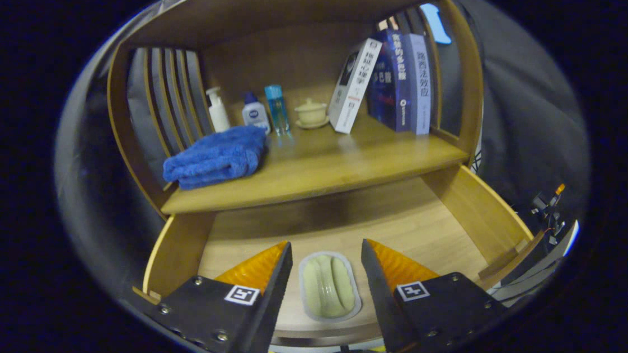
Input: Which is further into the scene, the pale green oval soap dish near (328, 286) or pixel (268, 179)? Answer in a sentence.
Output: Between the pale green oval soap dish near (328, 286) and pixel (268, 179), the object deeper in the scene is pixel (268, 179).
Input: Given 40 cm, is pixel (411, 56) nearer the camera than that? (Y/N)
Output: Y
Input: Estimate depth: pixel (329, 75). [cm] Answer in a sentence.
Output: Seen from the camera, pixel (329, 75) lies at a depth of 45 cm.
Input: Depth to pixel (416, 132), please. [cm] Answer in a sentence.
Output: Pixel (416, 132) is at a depth of 32 cm.
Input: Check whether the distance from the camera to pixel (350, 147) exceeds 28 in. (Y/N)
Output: N
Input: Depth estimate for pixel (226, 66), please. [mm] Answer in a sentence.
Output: In camera coordinates, pixel (226, 66) has a depth of 391 mm.
